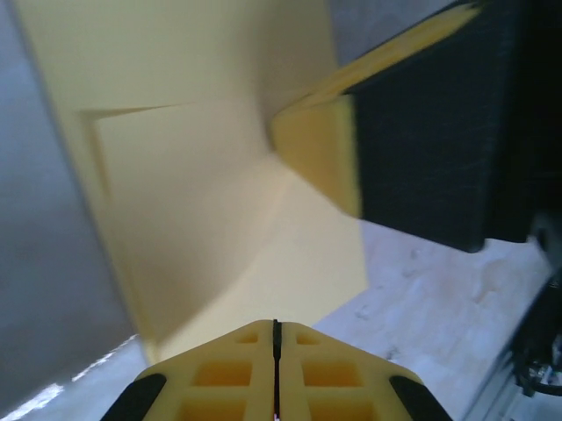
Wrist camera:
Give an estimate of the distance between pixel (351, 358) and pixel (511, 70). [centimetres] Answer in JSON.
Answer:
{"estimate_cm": 6.6}
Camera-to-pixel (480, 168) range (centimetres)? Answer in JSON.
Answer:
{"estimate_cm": 7.8}
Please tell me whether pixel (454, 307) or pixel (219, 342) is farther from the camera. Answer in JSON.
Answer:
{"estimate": "pixel (454, 307)"}
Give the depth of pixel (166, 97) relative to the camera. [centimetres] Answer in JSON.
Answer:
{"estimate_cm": 9.8}
